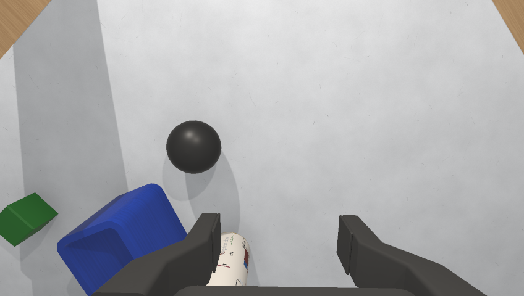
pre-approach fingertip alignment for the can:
Left by 4 centimeters; down by 10 centimeters.
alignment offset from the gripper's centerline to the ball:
Left by 8 centimeters; up by 2 centimeters.
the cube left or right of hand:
Left.
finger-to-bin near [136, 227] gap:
17 centimeters.
